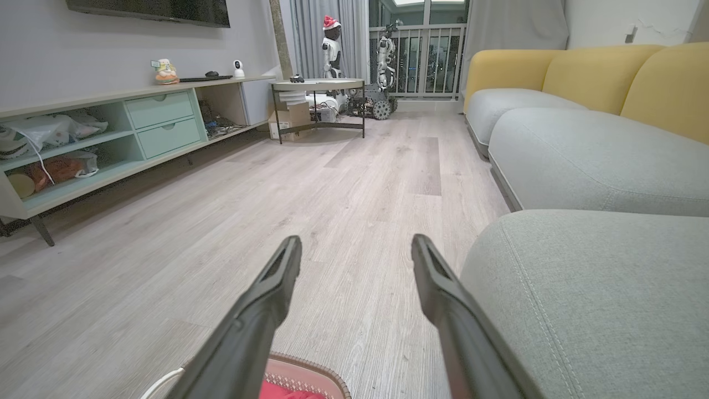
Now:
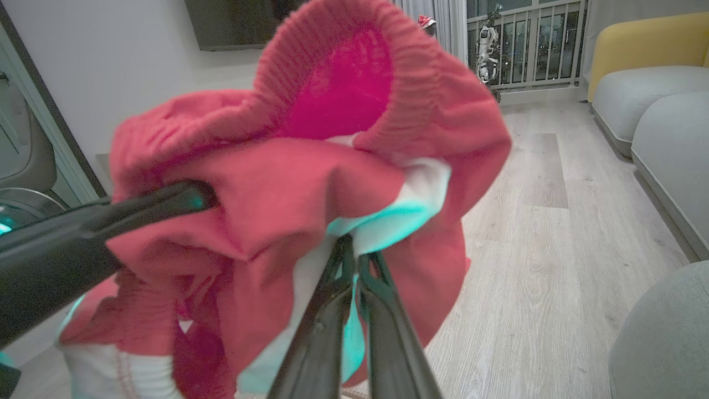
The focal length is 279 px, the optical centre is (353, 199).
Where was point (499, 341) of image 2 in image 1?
[382, 299]
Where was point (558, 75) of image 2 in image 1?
[443, 90]
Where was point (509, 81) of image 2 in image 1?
[405, 90]
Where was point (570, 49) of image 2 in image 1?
[452, 68]
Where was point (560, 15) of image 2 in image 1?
[445, 37]
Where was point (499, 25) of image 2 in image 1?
[396, 38]
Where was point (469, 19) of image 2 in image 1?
[371, 28]
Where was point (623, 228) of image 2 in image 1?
[478, 209]
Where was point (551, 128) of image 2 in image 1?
[435, 132]
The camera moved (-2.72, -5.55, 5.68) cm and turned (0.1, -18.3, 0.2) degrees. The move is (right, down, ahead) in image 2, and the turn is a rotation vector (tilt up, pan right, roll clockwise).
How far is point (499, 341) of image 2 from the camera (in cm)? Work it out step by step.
Same point in image 1: (382, 299)
Lens distortion: small
Corrected for the turn = (382, 299) rotated by (-0.1, 18.3, -0.2) degrees = (479, 308)
Parallax in y = 308 − 341 = -33 px
Pixels from centre = 308 − 199 = 109 px
Depth = (focal length × move down − pixels from centre × move ahead) ÷ parallax = (279 × (-5.55) − 109 × 5.68) ÷ (-33) = (-1548.45 − 619.12) ÷ (-33) = -2167.57 ÷ (-33) = 65.7 cm
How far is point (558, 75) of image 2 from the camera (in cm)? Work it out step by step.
Same point in image 1: (443, 90)
Lens distortion: small
Corrected for the turn = (443, 90) rotated by (-0.1, 18.3, -0.2) degrees = (556, 71)
Parallax in y = 71 − 75 = -4 px, too small to triangulate
Depth by eye ≈ 313.3 cm
